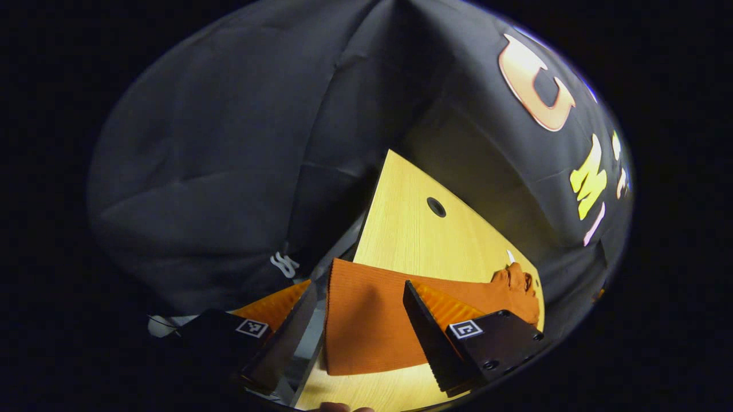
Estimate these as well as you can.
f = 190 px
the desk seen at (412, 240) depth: 23.7 centimetres.
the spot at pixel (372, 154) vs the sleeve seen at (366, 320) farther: The spot at pixel (372, 154).
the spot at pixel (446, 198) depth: 41.4 centimetres.
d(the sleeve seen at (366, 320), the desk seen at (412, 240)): 13.9 centimetres.
